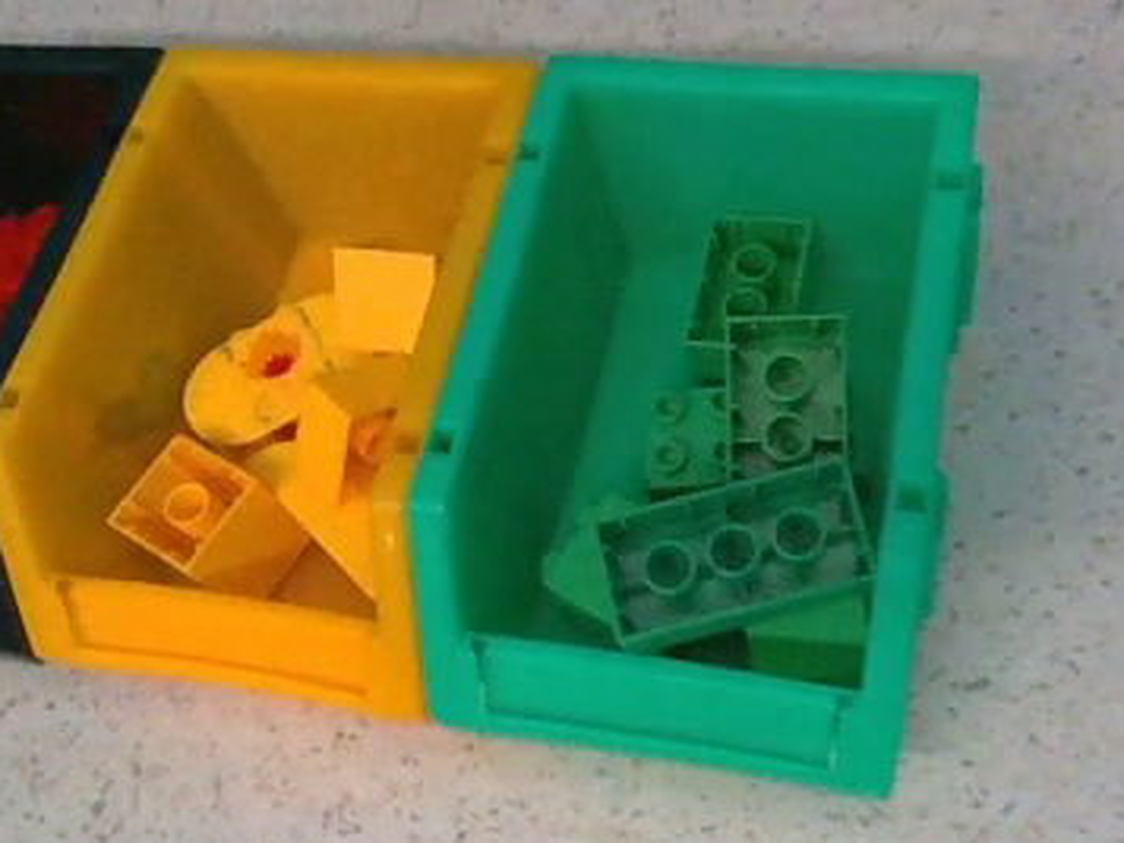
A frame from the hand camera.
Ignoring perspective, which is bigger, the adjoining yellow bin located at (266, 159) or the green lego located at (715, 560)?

The bigger one is the adjoining yellow bin.

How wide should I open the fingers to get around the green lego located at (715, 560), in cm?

3.3cm or so.

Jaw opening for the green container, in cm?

Around 11.9cm across.

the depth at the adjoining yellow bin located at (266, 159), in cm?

38.3cm, roughly.

